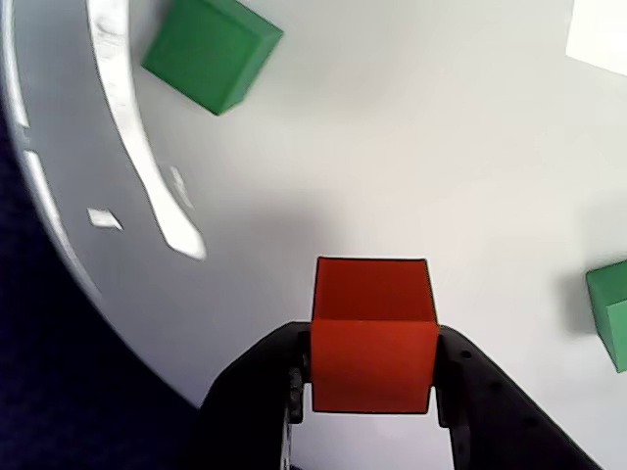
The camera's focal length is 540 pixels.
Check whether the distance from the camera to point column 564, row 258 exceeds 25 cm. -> No.
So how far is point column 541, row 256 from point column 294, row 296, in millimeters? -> The 3D distance between point column 541, row 256 and point column 294, row 296 comes to 73 mm.
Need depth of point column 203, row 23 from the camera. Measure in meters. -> Seen from the camera, point column 203, row 23 lies at a depth of 0.109 m.
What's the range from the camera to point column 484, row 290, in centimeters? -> From the lens, point column 484, row 290 is about 15.2 cm away.
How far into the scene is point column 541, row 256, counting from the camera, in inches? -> From the viewpoint of this photo, point column 541, row 256 is 5.8 in away.
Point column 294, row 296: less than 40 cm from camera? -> Yes.
